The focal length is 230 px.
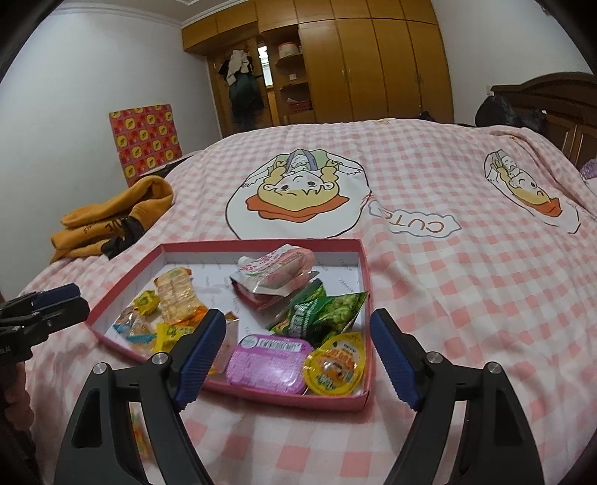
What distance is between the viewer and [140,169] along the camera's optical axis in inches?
65.28

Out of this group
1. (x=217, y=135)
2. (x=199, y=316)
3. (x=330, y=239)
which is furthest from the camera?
(x=217, y=135)

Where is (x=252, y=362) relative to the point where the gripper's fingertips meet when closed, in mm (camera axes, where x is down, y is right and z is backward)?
(39, -33, -12)

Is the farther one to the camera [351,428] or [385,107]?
[385,107]

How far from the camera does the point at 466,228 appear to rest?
254mm

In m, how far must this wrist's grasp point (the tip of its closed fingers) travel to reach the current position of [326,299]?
0.043

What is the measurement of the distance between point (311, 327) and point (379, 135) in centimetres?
54.8

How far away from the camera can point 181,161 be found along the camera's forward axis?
5.541ft

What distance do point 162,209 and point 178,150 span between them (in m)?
2.251

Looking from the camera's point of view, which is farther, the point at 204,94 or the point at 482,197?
the point at 204,94

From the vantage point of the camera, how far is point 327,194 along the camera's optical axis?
0.414 meters

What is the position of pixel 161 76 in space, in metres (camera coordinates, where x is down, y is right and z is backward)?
(-1.939, -1.522, -1.642)

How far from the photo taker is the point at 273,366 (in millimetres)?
137

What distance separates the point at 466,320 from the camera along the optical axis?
0.146 metres

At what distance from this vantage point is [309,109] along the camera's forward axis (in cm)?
239.8

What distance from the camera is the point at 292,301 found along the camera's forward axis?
0.580 ft

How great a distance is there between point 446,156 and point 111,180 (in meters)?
2.121

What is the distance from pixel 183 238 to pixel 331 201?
0.879 feet

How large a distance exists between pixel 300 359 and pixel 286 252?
0.114 m

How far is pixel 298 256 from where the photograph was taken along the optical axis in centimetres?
21.0

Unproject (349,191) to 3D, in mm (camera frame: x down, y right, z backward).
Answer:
(-108, 92, -405)

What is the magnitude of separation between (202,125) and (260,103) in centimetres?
83.1

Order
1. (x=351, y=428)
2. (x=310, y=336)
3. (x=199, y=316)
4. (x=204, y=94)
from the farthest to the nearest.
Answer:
(x=204, y=94)
(x=199, y=316)
(x=310, y=336)
(x=351, y=428)

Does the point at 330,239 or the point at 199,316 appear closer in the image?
the point at 199,316

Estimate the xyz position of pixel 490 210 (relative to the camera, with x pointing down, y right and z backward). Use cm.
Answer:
(-6.8, 32.0, -28.2)

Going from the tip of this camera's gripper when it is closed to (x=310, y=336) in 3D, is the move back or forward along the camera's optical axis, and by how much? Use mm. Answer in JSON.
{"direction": "forward", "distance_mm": 29}

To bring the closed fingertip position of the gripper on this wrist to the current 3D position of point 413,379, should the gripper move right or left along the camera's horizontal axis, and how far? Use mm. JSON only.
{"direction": "right", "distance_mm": 39}
